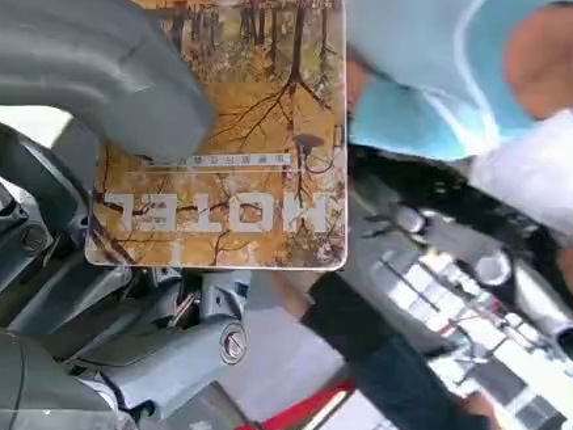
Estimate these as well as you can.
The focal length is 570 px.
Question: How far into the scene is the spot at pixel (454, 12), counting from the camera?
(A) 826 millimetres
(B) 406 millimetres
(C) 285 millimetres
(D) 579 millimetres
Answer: A

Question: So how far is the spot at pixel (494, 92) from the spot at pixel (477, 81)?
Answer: 27 millimetres.

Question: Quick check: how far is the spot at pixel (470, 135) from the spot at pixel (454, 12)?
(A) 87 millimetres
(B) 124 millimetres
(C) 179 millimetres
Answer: C

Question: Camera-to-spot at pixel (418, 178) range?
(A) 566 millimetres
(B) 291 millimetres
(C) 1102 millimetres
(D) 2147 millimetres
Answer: D

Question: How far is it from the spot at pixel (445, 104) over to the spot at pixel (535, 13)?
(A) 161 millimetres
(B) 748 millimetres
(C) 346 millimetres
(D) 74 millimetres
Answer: A

